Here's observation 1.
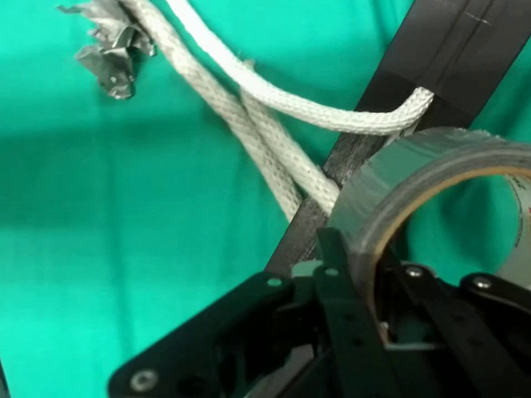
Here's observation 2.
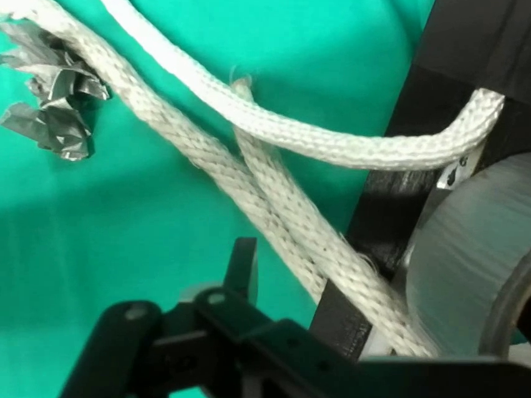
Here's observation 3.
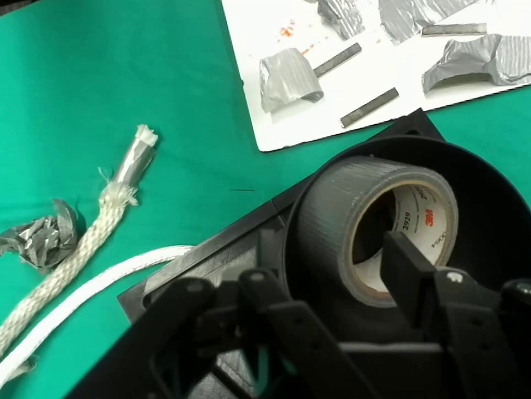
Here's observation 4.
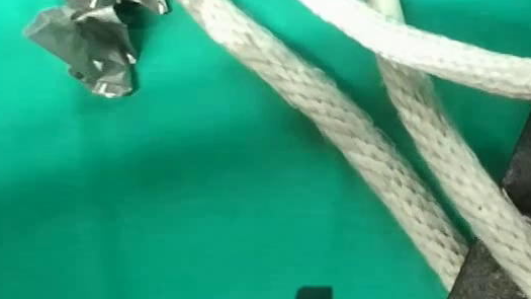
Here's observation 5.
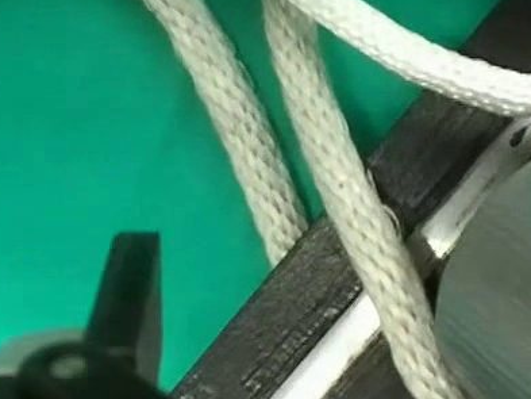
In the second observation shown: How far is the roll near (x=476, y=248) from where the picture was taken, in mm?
Roughly 145 mm
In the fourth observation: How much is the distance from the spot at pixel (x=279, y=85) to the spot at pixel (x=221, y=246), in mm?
Roughly 81 mm
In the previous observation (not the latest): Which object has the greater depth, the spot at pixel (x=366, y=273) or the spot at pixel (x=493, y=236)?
The spot at pixel (x=366, y=273)
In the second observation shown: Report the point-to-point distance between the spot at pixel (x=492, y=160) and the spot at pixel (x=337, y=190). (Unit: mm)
Roughly 76 mm
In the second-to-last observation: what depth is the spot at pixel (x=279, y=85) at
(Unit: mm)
Roughly 320 mm
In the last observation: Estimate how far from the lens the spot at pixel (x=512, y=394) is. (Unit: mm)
Roughly 271 mm
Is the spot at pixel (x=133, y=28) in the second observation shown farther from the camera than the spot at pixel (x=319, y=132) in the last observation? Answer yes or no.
No
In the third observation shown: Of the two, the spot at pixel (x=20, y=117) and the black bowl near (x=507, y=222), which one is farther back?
The spot at pixel (x=20, y=117)
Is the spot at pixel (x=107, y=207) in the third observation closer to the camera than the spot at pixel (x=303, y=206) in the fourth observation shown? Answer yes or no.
No
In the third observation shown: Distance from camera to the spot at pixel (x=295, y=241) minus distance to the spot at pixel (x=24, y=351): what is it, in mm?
Roughly -70 mm
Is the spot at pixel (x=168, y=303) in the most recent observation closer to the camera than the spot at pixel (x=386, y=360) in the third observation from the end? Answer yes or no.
No
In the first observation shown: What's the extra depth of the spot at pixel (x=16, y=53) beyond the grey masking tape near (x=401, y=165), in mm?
Roughly 237 mm
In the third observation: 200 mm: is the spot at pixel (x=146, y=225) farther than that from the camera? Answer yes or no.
Yes
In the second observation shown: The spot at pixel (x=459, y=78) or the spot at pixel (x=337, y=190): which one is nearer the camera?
The spot at pixel (x=459, y=78)
